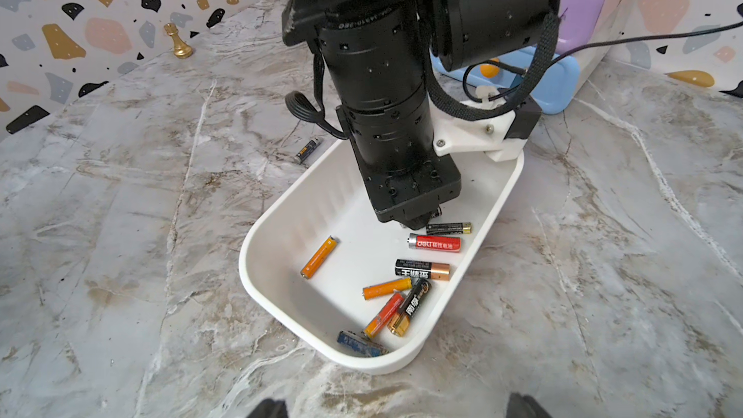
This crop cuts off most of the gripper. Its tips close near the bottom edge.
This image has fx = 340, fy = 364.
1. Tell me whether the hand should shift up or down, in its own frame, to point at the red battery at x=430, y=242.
down
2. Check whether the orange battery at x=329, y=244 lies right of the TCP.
no
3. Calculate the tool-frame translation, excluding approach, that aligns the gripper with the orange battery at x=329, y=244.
left by 7cm, down by 8cm
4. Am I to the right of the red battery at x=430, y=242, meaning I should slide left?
no
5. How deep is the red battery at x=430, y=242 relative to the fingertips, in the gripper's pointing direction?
about 21cm
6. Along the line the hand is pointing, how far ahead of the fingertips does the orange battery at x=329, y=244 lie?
about 22cm
